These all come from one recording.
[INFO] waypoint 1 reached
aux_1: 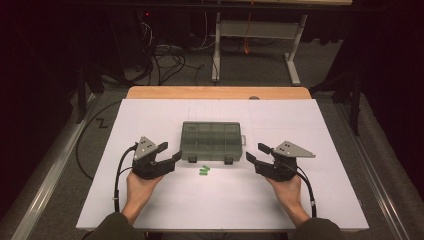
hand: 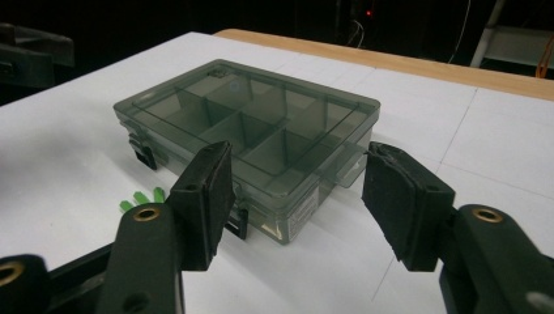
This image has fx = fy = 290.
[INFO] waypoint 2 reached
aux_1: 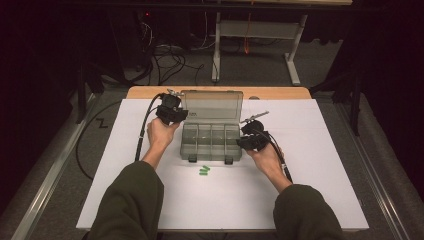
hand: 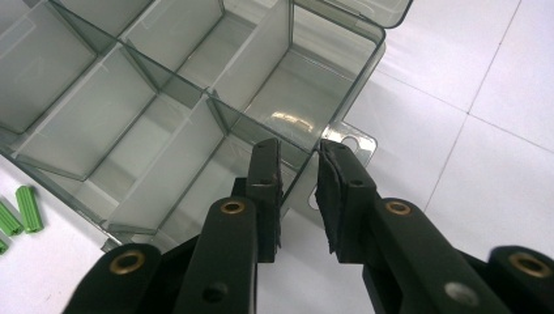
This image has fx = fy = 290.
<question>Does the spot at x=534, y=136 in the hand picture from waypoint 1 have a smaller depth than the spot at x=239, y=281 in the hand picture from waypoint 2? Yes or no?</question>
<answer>No.</answer>
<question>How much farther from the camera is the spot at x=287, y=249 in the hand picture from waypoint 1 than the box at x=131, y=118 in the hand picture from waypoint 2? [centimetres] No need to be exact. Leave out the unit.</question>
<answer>3</answer>
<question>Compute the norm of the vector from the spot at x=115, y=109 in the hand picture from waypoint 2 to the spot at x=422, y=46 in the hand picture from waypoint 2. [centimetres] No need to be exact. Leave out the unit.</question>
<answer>17</answer>
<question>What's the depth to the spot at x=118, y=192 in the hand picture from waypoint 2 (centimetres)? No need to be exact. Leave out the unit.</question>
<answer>15</answer>
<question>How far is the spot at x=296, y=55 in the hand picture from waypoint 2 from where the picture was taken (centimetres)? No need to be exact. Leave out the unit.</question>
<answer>17</answer>
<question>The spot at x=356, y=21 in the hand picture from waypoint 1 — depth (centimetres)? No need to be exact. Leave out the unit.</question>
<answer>175</answer>
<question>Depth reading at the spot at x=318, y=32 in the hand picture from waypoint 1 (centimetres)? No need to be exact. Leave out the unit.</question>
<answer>160</answer>
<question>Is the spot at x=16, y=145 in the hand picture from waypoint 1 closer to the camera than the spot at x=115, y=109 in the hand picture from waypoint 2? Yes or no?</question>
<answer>No.</answer>
